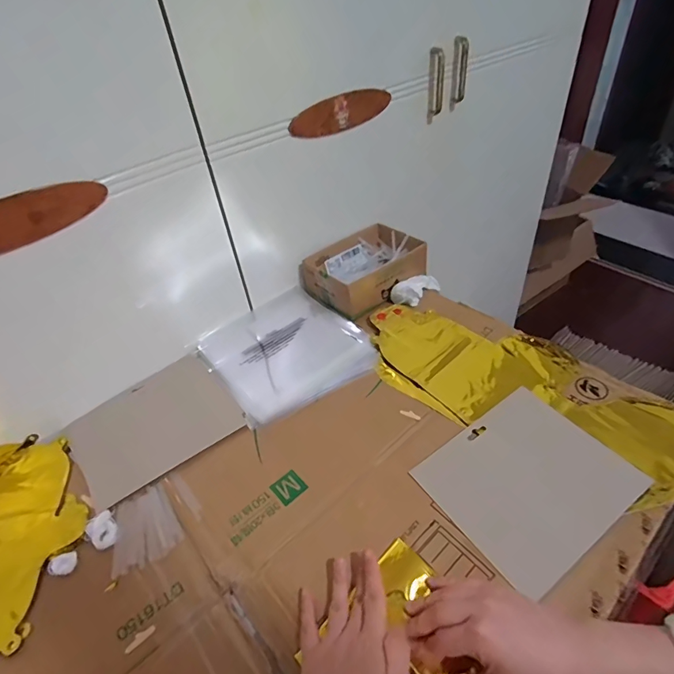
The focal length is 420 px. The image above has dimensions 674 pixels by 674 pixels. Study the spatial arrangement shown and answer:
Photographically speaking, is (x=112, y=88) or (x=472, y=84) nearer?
(x=112, y=88)

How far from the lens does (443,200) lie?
1.330 metres

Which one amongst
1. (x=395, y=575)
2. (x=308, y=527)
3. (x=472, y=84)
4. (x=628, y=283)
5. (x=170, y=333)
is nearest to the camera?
(x=395, y=575)

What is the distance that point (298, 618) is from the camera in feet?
1.259

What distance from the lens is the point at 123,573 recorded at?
43.0cm

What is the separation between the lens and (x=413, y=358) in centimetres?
61.6

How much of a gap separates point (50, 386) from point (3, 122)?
37.3 cm

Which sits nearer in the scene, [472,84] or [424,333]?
[424,333]

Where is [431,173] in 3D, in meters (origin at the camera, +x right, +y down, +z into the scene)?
(0.284, -0.492, 1.275)

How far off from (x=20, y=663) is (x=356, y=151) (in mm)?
1280

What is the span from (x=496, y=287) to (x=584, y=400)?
1.017 meters

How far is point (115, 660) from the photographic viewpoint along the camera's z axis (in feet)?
1.225

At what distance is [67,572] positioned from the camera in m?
0.433

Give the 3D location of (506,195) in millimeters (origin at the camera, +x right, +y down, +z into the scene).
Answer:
(505, -421, 1259)

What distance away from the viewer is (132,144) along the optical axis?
0.662 meters

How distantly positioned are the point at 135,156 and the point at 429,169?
865 millimetres

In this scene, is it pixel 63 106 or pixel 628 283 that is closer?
pixel 63 106

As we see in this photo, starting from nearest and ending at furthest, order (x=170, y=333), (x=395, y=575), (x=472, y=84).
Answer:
(x=395, y=575) → (x=170, y=333) → (x=472, y=84)

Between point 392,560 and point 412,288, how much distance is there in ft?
1.457

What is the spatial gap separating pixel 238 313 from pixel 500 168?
0.896 metres

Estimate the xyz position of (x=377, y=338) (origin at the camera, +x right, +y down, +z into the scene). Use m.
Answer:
(0.063, 0.002, 0.652)

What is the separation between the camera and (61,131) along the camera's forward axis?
62.3 centimetres

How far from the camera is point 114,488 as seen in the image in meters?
0.519
